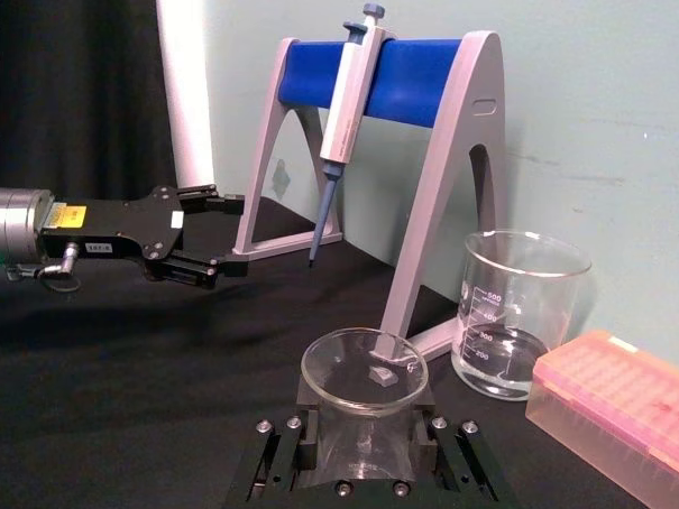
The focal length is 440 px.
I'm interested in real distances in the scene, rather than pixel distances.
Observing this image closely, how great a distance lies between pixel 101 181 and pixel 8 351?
2.146ft

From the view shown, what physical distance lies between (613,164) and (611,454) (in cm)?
21.3

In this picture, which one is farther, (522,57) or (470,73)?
(522,57)

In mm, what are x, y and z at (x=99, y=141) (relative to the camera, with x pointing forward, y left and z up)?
(928, 507, 239)

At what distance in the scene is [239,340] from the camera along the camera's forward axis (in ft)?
1.386

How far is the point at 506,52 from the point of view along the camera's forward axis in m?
0.396

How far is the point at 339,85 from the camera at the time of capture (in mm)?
392

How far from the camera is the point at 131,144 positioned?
38.46 inches

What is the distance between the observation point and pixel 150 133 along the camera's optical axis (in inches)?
38.81

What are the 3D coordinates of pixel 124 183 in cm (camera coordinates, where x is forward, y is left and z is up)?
(99.0, 48.4, 16.1)

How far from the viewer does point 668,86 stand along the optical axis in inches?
11.87

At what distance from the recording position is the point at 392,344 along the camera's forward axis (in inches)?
6.40

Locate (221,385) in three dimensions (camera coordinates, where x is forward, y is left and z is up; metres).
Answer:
(0.364, 0.097, -0.107)

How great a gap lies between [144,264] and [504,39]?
0.365m

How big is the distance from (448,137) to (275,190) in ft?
1.797

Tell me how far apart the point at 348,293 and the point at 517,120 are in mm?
257

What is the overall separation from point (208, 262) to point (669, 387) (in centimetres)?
34.1

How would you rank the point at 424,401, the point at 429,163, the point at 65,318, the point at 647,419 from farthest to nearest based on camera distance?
the point at 65,318
the point at 429,163
the point at 647,419
the point at 424,401

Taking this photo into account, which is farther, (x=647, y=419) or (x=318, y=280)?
(x=318, y=280)

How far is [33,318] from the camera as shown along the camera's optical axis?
43.8cm

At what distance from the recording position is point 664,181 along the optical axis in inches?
12.41

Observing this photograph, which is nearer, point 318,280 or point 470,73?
point 470,73

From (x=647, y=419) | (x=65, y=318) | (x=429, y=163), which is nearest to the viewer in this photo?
(x=647, y=419)
